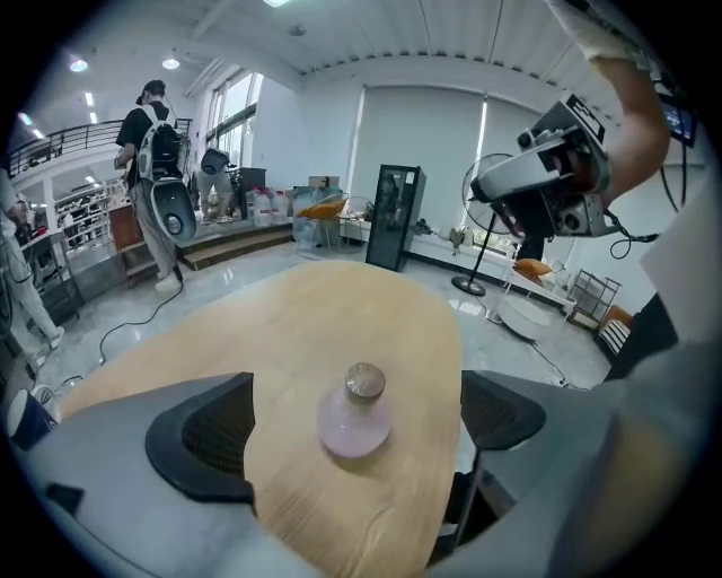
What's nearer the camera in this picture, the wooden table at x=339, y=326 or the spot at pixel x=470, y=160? The wooden table at x=339, y=326.
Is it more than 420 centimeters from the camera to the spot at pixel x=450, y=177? Nope.
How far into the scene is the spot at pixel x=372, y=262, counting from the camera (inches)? 72.2 inches.
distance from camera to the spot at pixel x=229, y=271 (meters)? 1.369 meters.
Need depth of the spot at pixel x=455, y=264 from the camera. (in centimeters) 212.9 centimeters.
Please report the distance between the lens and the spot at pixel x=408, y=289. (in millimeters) 504 millimeters.
